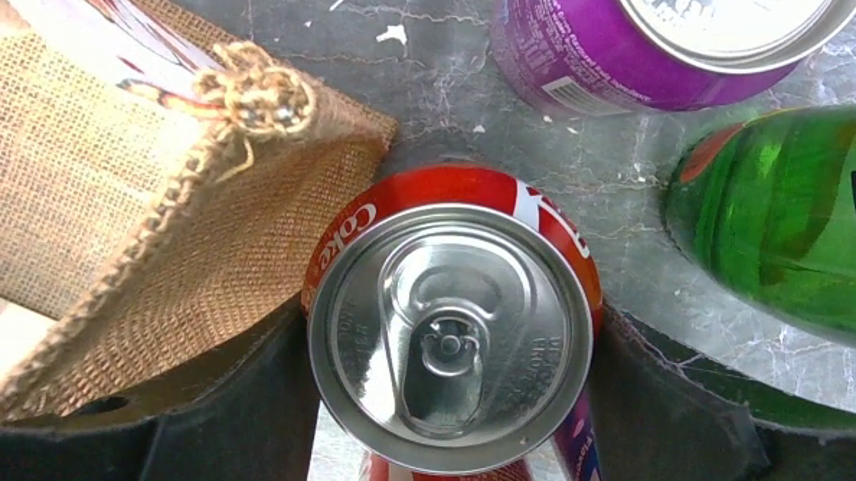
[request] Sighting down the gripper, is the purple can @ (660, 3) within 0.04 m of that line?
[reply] no
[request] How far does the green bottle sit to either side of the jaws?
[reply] right 0.088 m
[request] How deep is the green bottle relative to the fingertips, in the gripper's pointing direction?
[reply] about 0.016 m
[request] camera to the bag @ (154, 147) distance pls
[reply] about 0.203 m
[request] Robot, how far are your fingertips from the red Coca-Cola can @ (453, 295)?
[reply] about 0.037 m
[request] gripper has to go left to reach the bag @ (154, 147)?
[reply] yes
